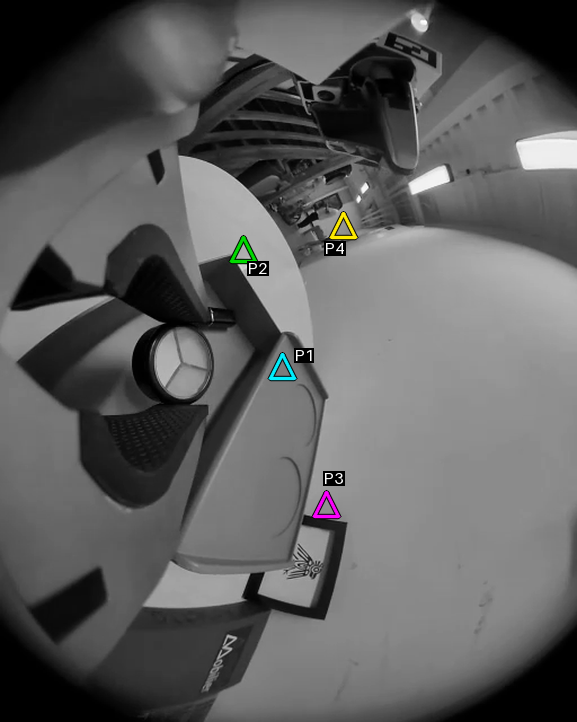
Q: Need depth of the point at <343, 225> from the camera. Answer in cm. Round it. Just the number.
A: 344
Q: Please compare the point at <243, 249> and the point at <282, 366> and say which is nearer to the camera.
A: point at <282, 366>
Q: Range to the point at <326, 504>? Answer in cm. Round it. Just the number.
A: 23
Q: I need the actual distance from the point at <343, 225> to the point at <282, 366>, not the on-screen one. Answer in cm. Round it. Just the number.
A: 485
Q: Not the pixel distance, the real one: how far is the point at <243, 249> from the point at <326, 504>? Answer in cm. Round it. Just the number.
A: 49
